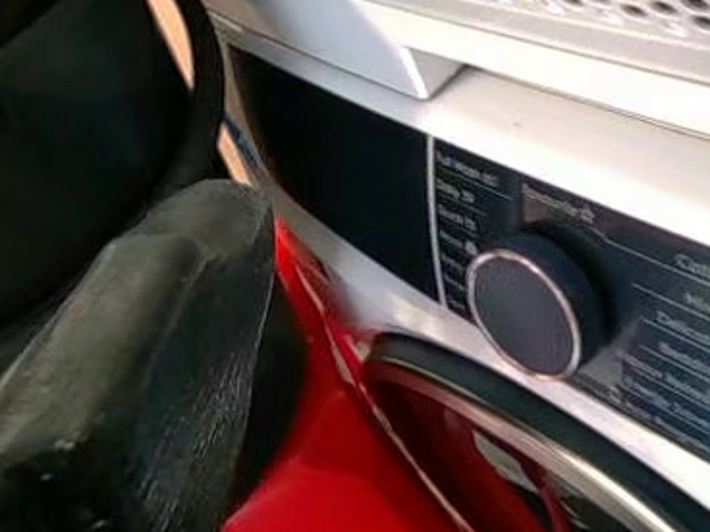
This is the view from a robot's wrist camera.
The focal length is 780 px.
Determine the distance from the spot at <0, 336> to the spot at <317, 453>. [mm] Digits only. Answer: 194
Could you check if the spot at <568, 155> is closer to the camera than 300 mm? Answer: Yes
What distance separates the spot at <566, 349> from the spot at <568, 155>? [mm] Digits only. Answer: 62
which one is more distant the spot at <680, 159> or the spot at <546, 330> Answer: spot at <546, 330>
Distance from camera to the spot at <680, 334>: does it exceed 100 mm? Answer: Yes
